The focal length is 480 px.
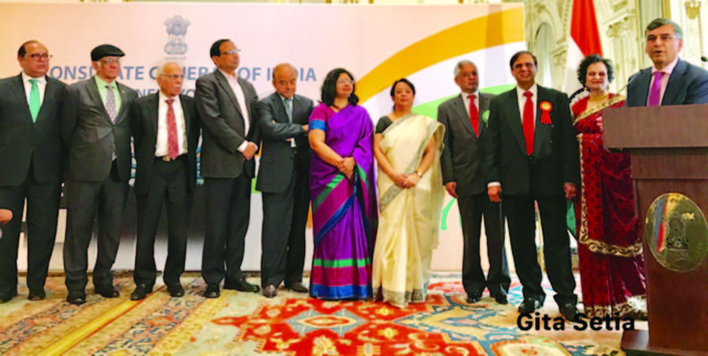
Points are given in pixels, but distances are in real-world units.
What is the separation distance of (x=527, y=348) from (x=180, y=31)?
3675 mm

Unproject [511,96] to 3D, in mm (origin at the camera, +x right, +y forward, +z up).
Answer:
(935, 2855, 485)

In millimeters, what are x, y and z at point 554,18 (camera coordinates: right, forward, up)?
(3700, 8844, 2942)

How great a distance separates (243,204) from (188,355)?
1.48m

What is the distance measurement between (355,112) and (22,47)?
223cm

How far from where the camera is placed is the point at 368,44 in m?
4.22

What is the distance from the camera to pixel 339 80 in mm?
3164

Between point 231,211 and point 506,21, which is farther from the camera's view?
point 506,21

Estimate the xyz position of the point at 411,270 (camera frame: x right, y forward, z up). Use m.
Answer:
(0.36, 3.00, -0.58)

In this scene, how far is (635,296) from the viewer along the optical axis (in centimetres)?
266

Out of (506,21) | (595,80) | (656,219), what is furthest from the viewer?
(506,21)

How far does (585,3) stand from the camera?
4.08m

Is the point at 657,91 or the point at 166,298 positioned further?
the point at 166,298

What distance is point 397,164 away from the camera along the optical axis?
121 inches

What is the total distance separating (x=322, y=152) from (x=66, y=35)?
8.96 ft

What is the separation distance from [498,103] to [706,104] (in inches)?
48.0

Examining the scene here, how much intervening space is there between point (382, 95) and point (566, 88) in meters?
1.51

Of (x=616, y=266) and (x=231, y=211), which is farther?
(x=231, y=211)

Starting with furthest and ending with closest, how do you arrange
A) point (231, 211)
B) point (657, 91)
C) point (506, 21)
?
1. point (506, 21)
2. point (231, 211)
3. point (657, 91)

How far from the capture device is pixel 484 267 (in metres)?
4.12

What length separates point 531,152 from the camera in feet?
8.96

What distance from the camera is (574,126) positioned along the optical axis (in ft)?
9.11

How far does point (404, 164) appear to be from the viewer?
3053 mm
